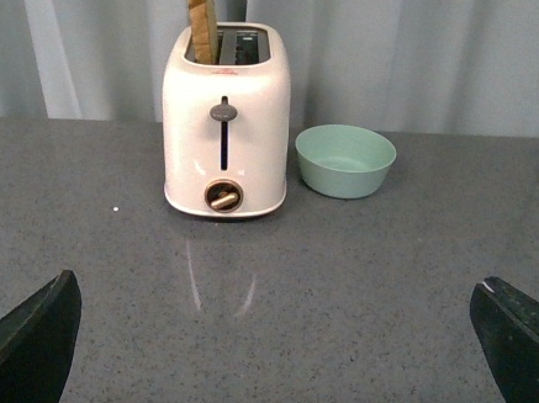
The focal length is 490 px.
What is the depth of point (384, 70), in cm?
68.3
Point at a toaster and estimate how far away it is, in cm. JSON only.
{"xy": [226, 107], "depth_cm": 44.1}
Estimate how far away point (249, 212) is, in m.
0.515
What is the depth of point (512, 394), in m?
0.087
